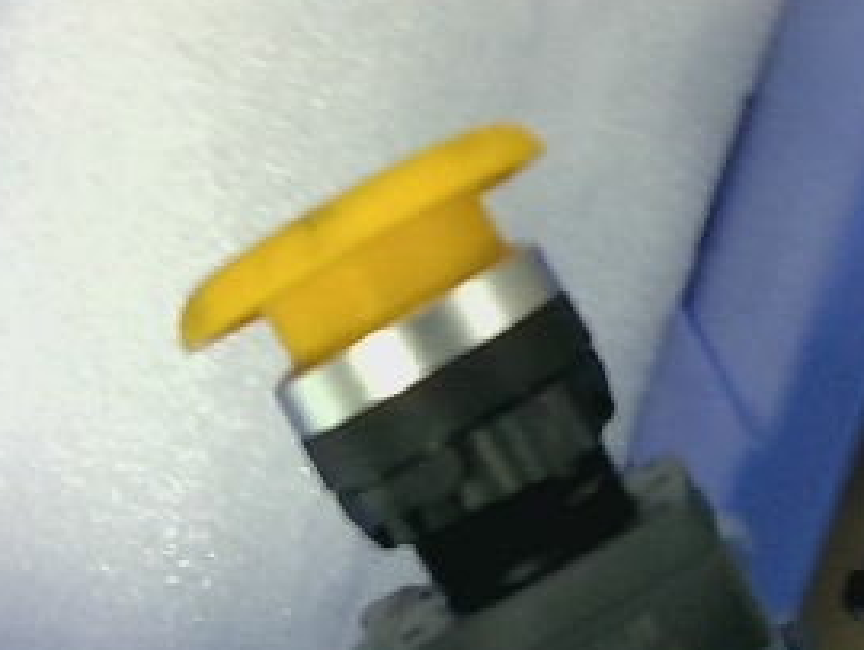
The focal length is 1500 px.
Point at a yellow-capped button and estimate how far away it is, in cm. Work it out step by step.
Pixel: (401, 235)
Edges: (337, 199), (401, 314)
Apparent span = sqrt((401 - 337)**2 + (314 - 199)**2) = 132 px
True span ~ 1.2 cm
Distance = focal length * true span / apparent span = 1500 * 1.2 / 132 = 13.6 cm
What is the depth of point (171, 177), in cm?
29.1
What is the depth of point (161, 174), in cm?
29.1
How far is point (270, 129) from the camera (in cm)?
28.9
